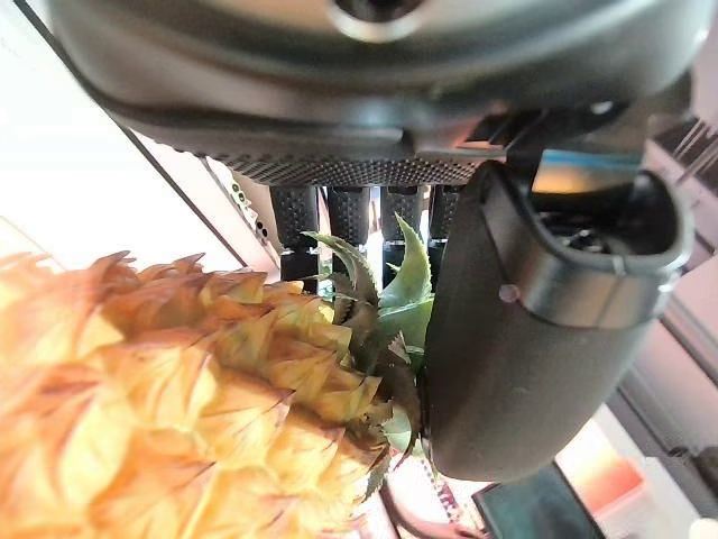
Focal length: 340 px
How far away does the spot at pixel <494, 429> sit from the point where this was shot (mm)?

~77mm

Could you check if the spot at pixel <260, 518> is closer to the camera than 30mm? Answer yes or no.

no

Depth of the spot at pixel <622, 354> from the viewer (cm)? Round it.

~6cm

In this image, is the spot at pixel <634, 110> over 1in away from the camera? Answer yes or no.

yes

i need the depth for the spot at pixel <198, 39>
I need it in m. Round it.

~0.04m

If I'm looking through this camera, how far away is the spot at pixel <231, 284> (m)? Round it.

~0.09m

